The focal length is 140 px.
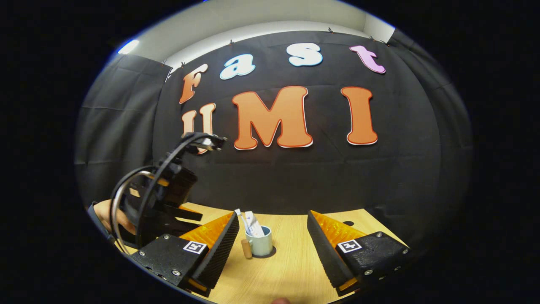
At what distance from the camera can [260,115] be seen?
0.559 metres

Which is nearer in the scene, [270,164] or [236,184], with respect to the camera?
[270,164]

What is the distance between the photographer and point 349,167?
482mm

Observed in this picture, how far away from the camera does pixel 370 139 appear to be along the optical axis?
1.439ft

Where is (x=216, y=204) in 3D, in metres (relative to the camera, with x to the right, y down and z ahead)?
(-0.319, 0.319, 0.687)

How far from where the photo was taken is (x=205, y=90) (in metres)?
0.643

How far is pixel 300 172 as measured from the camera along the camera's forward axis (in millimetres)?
542

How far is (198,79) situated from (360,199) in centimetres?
121.1

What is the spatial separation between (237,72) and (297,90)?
36.1 cm

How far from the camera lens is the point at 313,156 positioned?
1.704 feet

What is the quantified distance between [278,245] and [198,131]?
730 millimetres

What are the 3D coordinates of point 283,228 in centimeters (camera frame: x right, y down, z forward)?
(4.6, 32.1, 45.7)

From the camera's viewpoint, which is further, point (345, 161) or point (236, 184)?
point (236, 184)

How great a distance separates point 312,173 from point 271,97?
406 mm

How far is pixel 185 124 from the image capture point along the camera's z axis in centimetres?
69.9

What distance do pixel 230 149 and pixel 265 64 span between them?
1.715 ft

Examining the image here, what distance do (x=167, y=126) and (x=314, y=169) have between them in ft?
3.174

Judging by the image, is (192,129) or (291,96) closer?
(291,96)

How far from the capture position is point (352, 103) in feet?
1.448

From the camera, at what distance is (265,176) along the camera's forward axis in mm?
588

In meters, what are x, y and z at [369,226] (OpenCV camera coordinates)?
(0.365, 0.297, 0.331)
